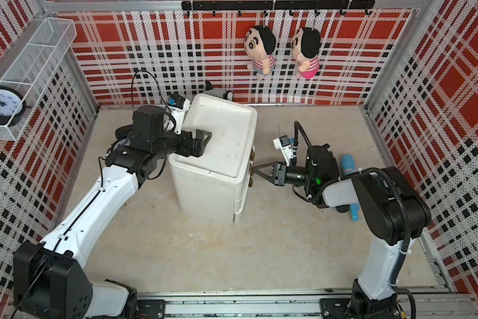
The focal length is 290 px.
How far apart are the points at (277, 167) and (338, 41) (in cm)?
54.0
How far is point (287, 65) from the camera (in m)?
1.150
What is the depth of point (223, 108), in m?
0.896
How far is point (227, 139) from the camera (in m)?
0.820
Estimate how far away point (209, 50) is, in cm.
108.3
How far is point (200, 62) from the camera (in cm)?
113.1
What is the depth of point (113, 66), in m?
1.129
